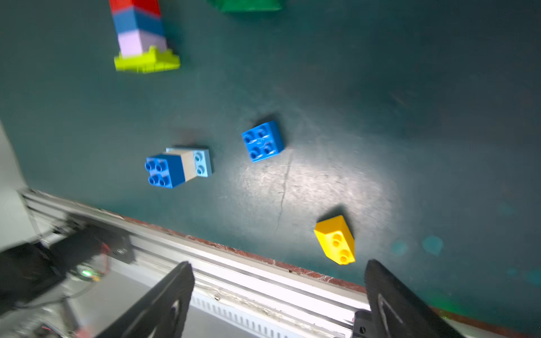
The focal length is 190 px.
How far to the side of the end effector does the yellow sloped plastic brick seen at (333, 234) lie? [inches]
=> Right by 2.2 inches.
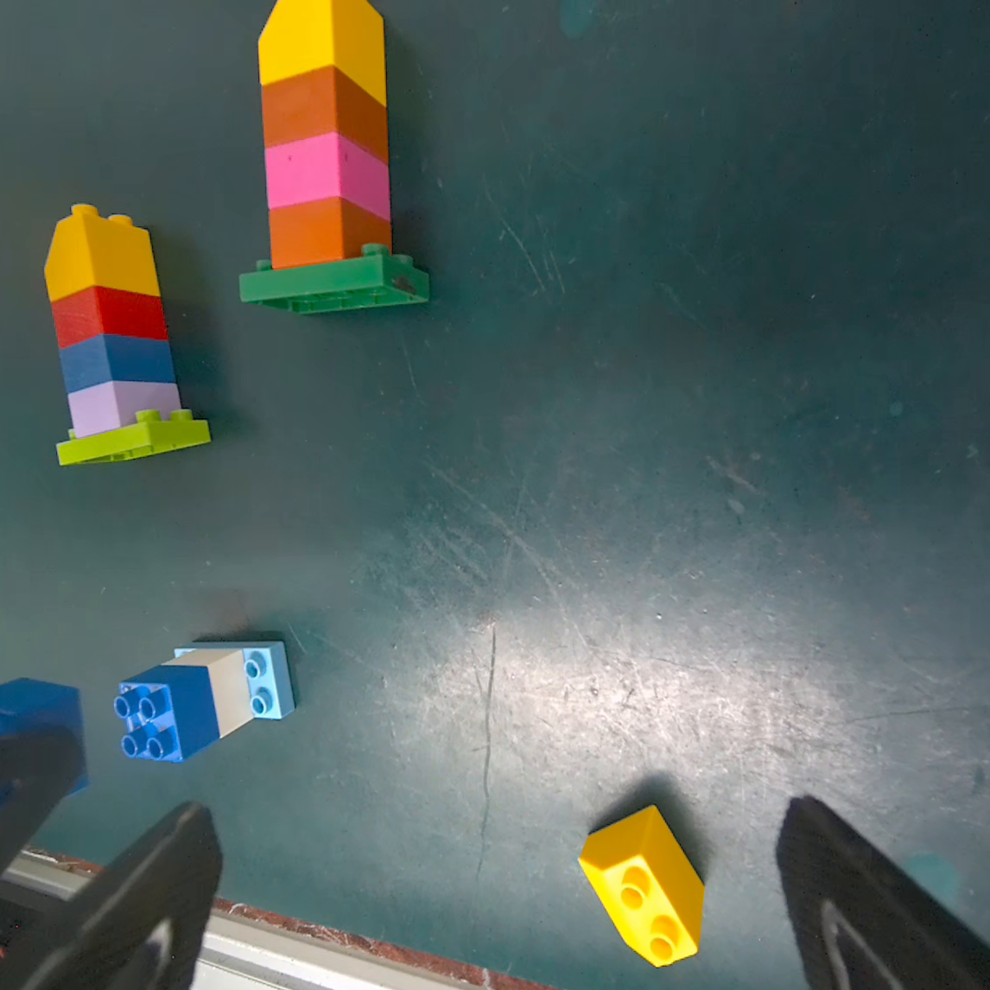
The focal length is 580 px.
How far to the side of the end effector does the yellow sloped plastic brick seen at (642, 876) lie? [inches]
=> Right by 1.9 inches.
